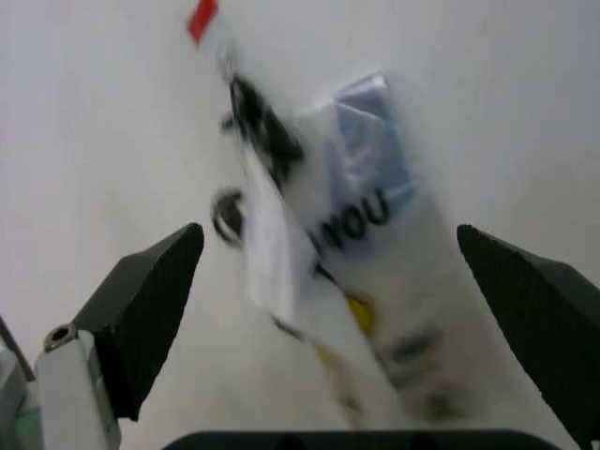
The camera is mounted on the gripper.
1. Which of the surface at (x=378, y=391) and the garbage bag at pixel (x=366, y=254) is the camera farther from?
The garbage bag at pixel (x=366, y=254)
2. how far away is the surface at (x=22, y=333) from the camera in this shot
725 millimeters
3. Can you tell me whether the surface at (x=126, y=222) or the surface at (x=258, y=246) is closer to the camera?
The surface at (x=258, y=246)
4. Kindly provide the distance between the garbage bag at pixel (x=366, y=254) and the surface at (x=368, y=193).
57 millimeters
5. What depth does the camera see the surface at (x=517, y=147) at?
294 millimeters
6. Find the depth of the surface at (x=368, y=193).
349 millimeters
7. Does the surface at (x=456, y=150) sit beyond the 240 millimeters mark from the camera? Yes or no?
Yes
